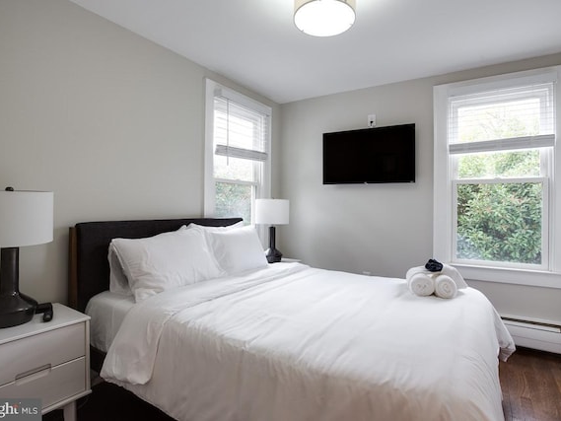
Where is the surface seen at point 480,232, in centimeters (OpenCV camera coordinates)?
(198, 21, 301)

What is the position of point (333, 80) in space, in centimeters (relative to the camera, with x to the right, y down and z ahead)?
(58, -142, 337)

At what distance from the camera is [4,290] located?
1.58 meters

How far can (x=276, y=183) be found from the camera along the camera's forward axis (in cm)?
413

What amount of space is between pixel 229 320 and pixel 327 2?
6.14ft

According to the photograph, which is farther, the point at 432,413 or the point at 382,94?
the point at 382,94

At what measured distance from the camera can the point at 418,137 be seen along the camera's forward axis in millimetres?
3278

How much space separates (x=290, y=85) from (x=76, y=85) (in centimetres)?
213

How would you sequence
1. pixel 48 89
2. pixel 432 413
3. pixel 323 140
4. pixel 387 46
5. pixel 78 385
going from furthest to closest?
pixel 323 140
pixel 387 46
pixel 48 89
pixel 78 385
pixel 432 413

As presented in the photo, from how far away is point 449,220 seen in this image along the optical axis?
312 cm

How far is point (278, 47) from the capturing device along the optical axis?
2.69 m

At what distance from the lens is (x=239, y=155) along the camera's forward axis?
344cm

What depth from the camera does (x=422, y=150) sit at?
3260mm

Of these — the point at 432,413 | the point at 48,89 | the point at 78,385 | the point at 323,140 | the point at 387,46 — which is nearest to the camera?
the point at 432,413

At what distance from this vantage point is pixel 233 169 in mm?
3481

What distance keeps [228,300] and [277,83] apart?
2.56 meters

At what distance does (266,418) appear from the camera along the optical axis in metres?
1.19

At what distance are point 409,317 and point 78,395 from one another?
180cm

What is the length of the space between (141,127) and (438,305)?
2.51 metres

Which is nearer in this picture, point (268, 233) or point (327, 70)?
point (327, 70)

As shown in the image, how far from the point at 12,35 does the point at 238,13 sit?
4.48 feet

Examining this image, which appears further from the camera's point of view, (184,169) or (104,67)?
(184,169)

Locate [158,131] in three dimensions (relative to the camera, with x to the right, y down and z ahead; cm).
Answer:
(-104, -67, 267)
